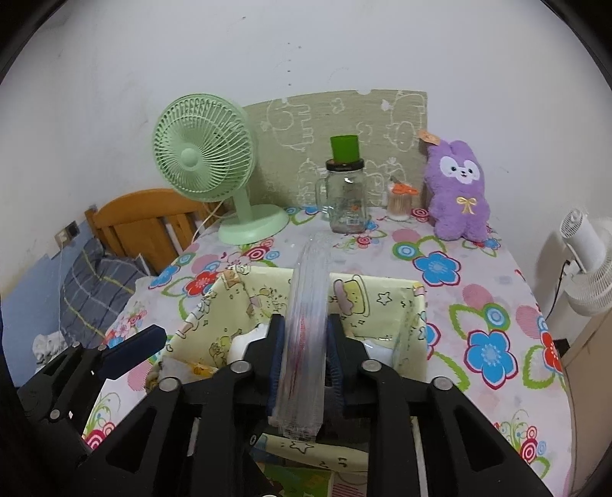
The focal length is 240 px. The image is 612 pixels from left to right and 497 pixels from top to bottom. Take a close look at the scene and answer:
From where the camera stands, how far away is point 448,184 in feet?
1.214

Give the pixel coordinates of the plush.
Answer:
(459,190)

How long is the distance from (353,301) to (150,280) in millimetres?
658

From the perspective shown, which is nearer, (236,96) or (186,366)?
(186,366)

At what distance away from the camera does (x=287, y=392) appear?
0.103 m

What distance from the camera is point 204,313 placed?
0.669ft

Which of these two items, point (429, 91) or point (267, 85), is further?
point (267, 85)

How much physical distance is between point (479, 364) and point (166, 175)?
0.591 meters

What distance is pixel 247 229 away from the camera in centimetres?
49.7

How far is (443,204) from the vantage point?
1.251ft

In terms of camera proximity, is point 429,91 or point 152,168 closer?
point 429,91

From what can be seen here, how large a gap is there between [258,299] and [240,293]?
0.82 inches

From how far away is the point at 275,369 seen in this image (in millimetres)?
79

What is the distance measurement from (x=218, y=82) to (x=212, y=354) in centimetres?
60.8

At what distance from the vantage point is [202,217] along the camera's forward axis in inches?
26.03

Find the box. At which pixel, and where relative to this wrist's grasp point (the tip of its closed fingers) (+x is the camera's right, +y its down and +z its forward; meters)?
[382,290], offset (0.068, -0.012, 0.069)

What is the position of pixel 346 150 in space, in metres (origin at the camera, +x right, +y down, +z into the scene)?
(0.074, -0.195, 0.375)

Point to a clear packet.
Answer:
[306,325]

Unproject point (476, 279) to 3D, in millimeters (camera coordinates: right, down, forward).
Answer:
(270, 28, 299)

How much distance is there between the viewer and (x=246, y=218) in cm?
52.2
